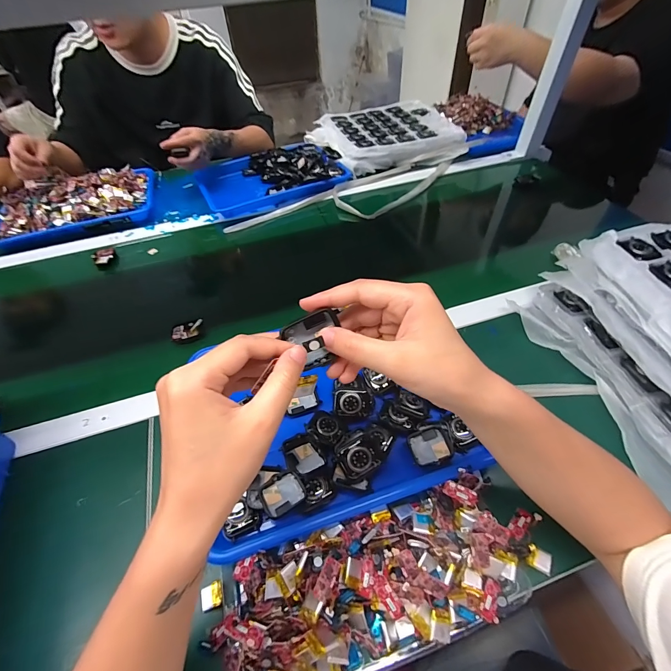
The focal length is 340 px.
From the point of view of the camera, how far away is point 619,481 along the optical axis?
0.260 m

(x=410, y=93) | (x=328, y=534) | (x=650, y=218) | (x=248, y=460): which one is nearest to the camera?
(x=248, y=460)

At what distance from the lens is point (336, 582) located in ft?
0.929

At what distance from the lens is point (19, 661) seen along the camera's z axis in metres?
0.339

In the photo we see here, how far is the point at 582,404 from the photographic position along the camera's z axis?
399 millimetres

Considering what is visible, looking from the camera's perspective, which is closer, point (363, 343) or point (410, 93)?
point (363, 343)

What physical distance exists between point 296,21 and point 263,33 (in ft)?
0.750

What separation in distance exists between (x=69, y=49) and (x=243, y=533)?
1.155 meters

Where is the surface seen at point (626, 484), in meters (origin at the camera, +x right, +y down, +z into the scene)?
(0.224, 0.115, 0.260)

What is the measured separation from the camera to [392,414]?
1.245ft

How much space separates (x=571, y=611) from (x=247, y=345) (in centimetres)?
57.6

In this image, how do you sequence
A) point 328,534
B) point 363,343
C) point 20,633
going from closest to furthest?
point 363,343, point 328,534, point 20,633

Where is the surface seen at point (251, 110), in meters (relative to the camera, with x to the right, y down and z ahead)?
(-0.231, -0.615, 0.921)

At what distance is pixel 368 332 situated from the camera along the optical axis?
0.258 m

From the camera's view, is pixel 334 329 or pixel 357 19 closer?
pixel 334 329

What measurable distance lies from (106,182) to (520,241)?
1311 millimetres

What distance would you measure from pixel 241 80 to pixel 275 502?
103.5cm

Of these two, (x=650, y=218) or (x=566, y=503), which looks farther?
(x=650, y=218)

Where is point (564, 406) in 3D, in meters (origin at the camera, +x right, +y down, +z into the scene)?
(0.283, 0.088, 0.416)

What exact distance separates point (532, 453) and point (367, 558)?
0.175 m

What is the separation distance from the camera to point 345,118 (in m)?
0.886

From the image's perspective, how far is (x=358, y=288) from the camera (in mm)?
227

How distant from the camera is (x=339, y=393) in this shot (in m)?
0.390
